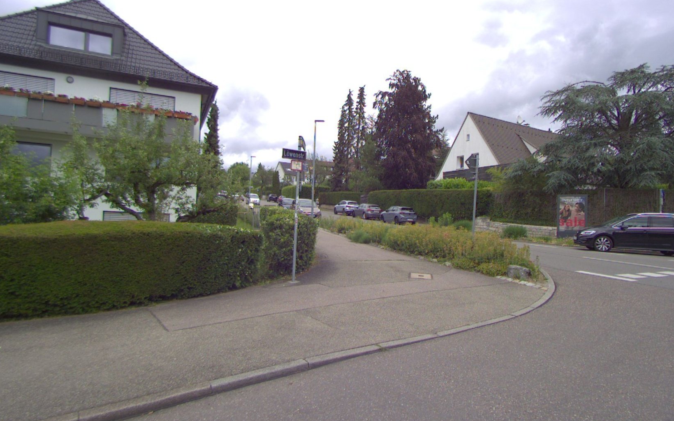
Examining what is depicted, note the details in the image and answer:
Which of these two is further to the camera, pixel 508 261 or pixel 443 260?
pixel 443 260

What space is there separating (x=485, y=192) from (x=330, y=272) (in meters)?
22.8

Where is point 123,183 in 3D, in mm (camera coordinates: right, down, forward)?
(-5085, -615, 9648)

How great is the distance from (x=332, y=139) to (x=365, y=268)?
187 ft

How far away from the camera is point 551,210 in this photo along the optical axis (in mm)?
25485

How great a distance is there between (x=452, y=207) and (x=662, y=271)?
804 inches

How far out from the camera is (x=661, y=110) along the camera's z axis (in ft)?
76.1

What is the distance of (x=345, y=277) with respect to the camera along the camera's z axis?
8356 mm

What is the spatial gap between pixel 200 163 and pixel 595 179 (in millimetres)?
24626

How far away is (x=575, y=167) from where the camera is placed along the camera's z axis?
27.7 meters

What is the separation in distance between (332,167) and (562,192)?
1738 inches

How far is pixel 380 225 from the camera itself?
16511 mm

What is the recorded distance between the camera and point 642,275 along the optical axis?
31.2 ft

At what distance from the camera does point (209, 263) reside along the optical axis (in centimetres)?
709

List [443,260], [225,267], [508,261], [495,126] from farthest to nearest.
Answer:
[495,126] → [443,260] → [508,261] → [225,267]

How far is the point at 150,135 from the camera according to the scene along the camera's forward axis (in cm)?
1040

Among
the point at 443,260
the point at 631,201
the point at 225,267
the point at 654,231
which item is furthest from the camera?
the point at 631,201

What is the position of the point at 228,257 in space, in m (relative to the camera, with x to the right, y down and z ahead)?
(-1.98, 0.82, 7.42)

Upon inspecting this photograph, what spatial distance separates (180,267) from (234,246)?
108 cm

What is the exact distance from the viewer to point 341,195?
53.9 m

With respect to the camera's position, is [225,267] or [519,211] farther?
[519,211]

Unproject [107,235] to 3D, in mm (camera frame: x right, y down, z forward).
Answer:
(-3407, 361, 6035)

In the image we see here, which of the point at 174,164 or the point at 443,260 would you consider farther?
the point at 443,260
